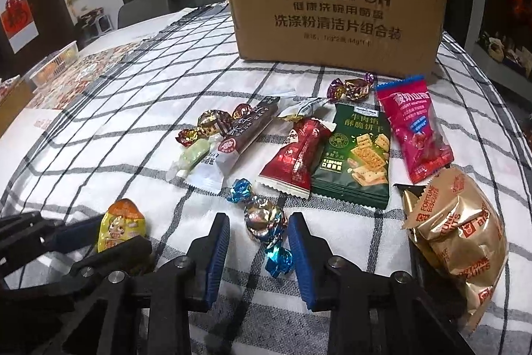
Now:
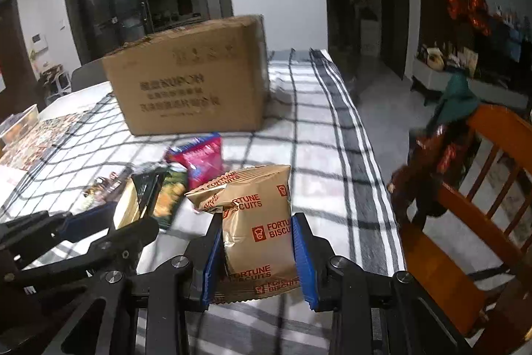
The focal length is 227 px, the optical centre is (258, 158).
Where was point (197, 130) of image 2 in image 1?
[354, 67]
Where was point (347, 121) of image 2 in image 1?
[492, 97]
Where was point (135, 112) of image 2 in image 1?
[262, 26]
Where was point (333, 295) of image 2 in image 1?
on the gripper
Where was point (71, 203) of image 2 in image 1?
[148, 151]
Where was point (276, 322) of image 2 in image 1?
[502, 314]
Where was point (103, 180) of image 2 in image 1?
[223, 115]
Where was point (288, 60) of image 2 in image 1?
hidden
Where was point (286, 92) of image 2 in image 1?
hidden
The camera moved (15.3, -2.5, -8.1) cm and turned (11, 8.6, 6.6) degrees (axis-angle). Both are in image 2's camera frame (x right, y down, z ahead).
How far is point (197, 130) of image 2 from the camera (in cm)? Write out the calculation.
In image 1: (354, 67)
Lens distortion: too large to triangulate
Estimated depth ≈ 33.2 cm
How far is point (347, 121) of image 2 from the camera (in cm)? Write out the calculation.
In image 1: (492, 97)
Lens distortion: too large to triangulate
Estimated depth ≈ 31.8 cm
